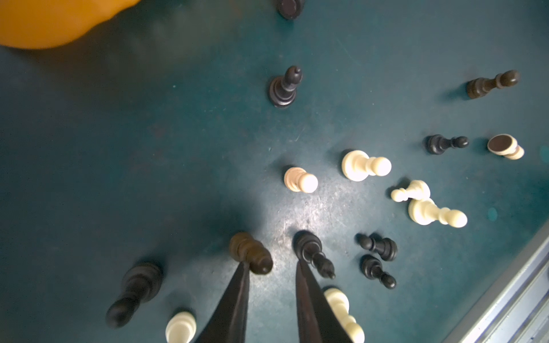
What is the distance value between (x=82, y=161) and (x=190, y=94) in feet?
0.227

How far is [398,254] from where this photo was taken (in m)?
0.153

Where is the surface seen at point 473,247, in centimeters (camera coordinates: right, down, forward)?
(17.8, 6.7, 17.0)

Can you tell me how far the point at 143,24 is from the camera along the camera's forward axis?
11.3 centimetres

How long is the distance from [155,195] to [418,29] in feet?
0.740

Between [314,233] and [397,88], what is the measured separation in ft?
0.405

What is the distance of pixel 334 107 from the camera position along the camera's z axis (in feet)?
0.457

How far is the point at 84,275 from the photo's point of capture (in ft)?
0.356

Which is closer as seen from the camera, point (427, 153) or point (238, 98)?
point (238, 98)

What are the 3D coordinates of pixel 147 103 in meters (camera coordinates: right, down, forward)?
(-0.074, -0.035, 0.114)

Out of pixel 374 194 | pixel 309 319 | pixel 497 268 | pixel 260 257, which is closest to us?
pixel 309 319

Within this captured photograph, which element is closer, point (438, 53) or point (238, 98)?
point (238, 98)

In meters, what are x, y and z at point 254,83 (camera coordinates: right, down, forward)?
(-0.012, -0.052, 0.127)

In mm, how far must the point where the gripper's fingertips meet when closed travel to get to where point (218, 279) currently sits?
48

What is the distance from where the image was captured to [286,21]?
13.1 cm

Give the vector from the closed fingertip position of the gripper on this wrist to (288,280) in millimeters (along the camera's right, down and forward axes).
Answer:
(12, 24, 39)

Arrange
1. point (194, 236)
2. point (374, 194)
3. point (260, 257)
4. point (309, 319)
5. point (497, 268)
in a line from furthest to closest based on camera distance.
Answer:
1. point (497, 268)
2. point (374, 194)
3. point (194, 236)
4. point (260, 257)
5. point (309, 319)

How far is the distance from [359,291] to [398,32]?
190mm

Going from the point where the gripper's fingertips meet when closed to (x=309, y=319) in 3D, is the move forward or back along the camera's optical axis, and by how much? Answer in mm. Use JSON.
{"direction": "back", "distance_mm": 28}

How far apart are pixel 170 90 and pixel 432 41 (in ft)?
0.668

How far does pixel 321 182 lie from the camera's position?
0.452 feet

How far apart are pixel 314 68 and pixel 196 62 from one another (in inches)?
3.11

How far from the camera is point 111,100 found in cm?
11.0

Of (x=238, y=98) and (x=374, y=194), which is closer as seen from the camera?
(x=238, y=98)

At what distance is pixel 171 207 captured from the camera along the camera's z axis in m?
0.118

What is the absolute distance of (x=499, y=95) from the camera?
17.4 centimetres

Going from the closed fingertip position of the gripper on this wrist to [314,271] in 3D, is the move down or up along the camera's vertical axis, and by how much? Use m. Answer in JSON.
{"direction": "down", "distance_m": 0.020}
